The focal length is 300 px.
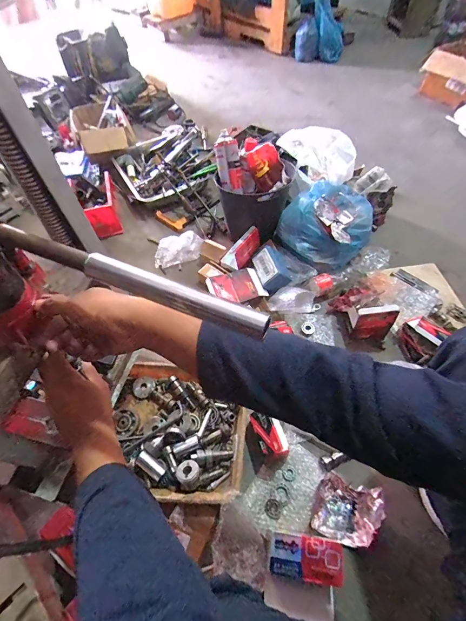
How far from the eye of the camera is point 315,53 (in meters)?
1.861

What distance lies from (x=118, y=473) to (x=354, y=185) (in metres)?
1.004

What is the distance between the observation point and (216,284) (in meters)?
0.869

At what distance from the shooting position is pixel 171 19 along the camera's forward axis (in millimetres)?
2096

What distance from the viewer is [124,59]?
60.24 inches

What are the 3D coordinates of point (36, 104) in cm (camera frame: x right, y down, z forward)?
(-92.0, -96.5, 142.4)

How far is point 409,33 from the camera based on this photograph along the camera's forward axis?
73.54 inches

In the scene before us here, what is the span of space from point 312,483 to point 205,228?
0.848 meters

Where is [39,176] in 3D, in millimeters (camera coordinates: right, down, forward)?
(-236, -164, 371)

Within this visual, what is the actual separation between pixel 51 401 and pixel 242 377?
291 mm

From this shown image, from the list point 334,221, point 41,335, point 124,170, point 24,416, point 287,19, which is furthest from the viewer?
point 287,19

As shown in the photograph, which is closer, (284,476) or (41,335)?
(41,335)

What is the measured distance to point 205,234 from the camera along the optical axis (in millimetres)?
1073

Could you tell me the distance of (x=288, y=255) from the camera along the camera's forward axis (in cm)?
94.4

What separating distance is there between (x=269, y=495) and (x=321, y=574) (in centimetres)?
15.5

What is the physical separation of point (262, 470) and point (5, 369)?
1.737 feet

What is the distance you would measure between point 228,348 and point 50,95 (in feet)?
5.665

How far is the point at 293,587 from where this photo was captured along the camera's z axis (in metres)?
0.551

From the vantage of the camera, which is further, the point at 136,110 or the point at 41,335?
the point at 136,110

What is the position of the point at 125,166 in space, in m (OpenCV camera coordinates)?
(-0.440, -0.590, 1.241)

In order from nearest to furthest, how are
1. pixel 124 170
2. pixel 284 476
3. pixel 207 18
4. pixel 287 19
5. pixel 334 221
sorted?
pixel 284 476 < pixel 334 221 < pixel 124 170 < pixel 287 19 < pixel 207 18

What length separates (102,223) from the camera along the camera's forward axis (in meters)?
1.033

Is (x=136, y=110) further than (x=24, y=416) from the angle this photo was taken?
Yes
